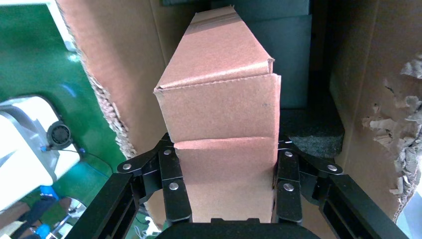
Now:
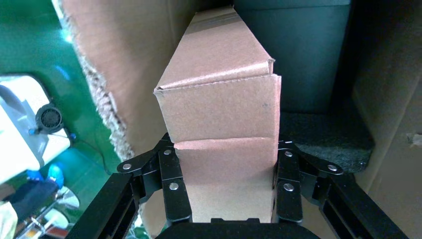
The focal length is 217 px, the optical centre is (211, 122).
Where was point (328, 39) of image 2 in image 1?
[297, 44]
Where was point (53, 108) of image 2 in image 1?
[63, 125]
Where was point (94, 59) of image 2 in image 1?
[100, 78]
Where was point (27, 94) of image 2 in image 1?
[38, 113]
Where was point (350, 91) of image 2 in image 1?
[328, 87]
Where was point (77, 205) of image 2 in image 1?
hidden
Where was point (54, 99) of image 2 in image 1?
[63, 116]
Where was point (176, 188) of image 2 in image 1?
on the gripper
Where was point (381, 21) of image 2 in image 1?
[343, 25]
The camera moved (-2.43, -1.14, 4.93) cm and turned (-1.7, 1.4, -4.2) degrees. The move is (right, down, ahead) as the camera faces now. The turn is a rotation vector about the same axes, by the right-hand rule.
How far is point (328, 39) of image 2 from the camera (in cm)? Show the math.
Match in image 1: (297, 44)
Lens distortion: small
With the camera's turn undone = (297, 44) rotated by (1.7, -1.4, 4.2) degrees = (298, 44)
Disparity in x = 298 - 328 = -30 px
Pixels from centre = 298 - 211 = 87 px
Depth = (focal length * move right - pixels from centre * move ahead) / disparity = (217 * (-2.43) - 87 * 4.93) / (-30) = (-527.31 - 428.91) / (-30) = -956.22 / (-30) = 31.9 cm
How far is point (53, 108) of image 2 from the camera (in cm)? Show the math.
Match in image 1: (63, 125)
Lens distortion: small
With the camera's turn undone = (63, 125) rotated by (1.7, -1.4, 4.2) degrees = (55, 107)
Disparity in x = 55 - 53 = 2 px, too small to triangulate
Depth ~ 152.9 cm
